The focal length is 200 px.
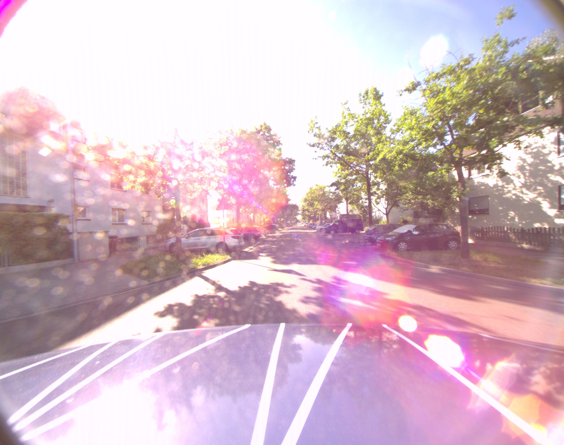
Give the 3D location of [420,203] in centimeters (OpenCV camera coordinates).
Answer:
(1082, -165, 1553)

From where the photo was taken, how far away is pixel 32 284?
6.00 meters

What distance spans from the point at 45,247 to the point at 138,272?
394 cm

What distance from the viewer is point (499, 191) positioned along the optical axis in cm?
1307

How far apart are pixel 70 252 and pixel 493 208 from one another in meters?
24.0

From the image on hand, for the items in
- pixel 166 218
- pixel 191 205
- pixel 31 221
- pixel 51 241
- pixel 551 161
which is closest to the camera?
pixel 31 221

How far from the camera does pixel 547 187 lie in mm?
10571

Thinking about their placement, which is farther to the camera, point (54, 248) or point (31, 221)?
point (54, 248)

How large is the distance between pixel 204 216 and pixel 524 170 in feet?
113

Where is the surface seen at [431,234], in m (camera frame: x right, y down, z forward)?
(7.65, 0.54, 10.23)

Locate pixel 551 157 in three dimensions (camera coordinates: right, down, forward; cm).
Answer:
(1405, -351, 1038)

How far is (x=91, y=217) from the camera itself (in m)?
14.1

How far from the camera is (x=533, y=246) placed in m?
9.25

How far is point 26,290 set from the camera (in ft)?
18.2

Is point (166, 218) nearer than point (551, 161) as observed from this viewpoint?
No

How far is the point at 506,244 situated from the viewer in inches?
397

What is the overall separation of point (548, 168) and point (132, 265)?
68.0 ft

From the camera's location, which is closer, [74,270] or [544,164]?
[74,270]

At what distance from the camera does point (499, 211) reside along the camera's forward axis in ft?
42.9

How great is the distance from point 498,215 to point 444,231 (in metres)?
6.35

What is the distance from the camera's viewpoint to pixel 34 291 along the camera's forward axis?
18.0 feet

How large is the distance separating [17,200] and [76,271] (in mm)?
7383

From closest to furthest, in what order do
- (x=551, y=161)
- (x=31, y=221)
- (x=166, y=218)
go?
(x=31, y=221)
(x=551, y=161)
(x=166, y=218)
